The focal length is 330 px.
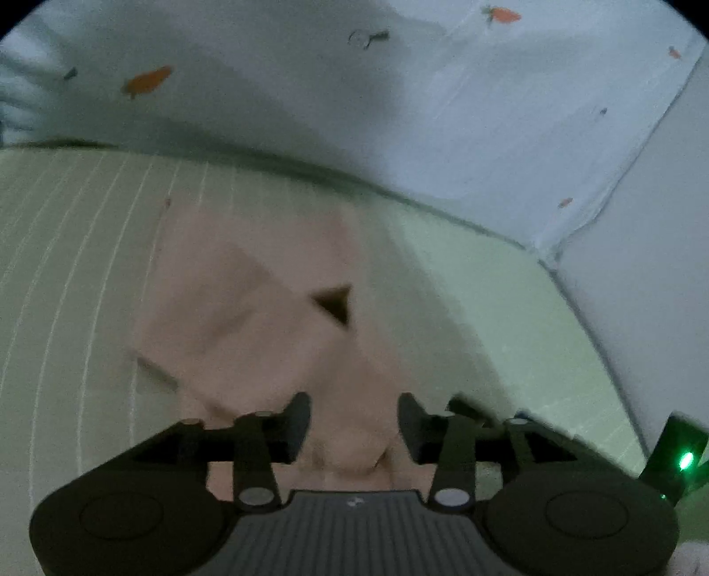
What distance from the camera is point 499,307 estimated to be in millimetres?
461

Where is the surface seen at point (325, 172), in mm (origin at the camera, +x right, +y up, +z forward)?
(-40, 217, 460)

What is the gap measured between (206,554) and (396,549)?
32mm

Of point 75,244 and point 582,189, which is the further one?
point 582,189

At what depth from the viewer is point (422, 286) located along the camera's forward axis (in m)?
0.401

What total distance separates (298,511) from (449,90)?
0.515 m

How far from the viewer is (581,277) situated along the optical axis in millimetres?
705

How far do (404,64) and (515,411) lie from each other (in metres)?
0.460

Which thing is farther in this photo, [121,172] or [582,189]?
[582,189]

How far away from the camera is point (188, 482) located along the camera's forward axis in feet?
0.190

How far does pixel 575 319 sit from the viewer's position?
621 millimetres

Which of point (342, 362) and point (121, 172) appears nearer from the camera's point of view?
point (342, 362)

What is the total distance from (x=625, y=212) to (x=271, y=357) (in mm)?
870

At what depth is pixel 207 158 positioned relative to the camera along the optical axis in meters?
0.386

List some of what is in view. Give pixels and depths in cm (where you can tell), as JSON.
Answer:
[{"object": "pale pink garment", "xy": [248, 310], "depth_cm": 23.1}, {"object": "green light", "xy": [685, 461]}, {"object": "green checked sheet", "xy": [67, 266]}, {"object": "pale wall", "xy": [643, 266]}]

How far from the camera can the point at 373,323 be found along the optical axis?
0.314 m

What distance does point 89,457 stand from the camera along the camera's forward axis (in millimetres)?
135

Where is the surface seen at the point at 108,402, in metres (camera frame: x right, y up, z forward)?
(-0.157, -0.055, 0.163)
